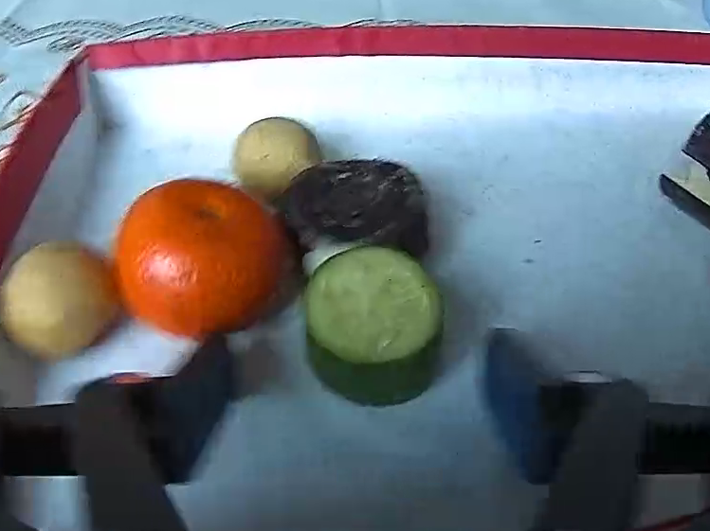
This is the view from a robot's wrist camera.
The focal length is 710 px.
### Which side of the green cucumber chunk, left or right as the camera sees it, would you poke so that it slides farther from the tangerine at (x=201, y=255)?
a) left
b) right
a) left

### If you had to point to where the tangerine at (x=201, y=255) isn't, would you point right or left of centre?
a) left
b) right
b) right

